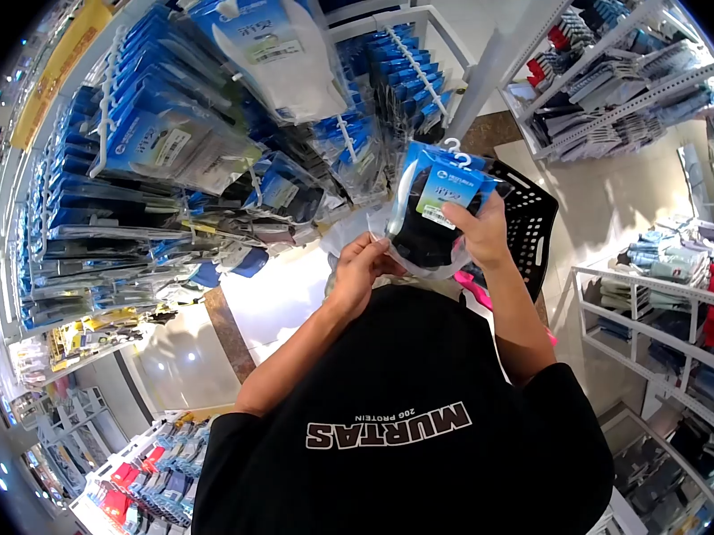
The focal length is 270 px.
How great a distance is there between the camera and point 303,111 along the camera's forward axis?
12.21 inches

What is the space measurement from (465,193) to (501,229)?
0.258 feet

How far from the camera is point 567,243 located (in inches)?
55.31

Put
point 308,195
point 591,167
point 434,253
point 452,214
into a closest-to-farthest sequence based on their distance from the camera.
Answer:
1. point 452,214
2. point 434,253
3. point 308,195
4. point 591,167

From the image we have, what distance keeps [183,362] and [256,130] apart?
2.378 metres

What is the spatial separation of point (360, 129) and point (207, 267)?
2.365ft

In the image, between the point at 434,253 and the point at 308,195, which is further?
the point at 308,195

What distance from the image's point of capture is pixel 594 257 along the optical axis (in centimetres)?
134.7

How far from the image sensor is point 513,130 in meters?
1.418

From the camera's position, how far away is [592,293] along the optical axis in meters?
1.398

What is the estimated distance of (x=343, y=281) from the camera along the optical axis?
363 mm

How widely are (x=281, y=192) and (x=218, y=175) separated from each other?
15.1 centimetres

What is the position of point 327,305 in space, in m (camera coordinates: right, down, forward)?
(-0.041, 0.052, 0.372)

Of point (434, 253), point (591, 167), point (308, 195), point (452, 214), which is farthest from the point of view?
point (591, 167)

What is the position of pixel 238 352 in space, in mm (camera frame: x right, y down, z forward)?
(-891, 624, 1841)

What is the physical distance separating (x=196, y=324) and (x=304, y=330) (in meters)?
1.877

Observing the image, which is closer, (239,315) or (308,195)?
(308,195)

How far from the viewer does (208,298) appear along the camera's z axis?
1877mm

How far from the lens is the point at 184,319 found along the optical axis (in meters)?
1.819

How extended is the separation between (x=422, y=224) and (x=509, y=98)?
1691mm

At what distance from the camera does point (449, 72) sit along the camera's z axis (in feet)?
1.123

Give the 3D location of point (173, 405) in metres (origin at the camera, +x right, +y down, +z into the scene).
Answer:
(-2.062, 1.479, 2.234)

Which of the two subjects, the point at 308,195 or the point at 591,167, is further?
the point at 591,167
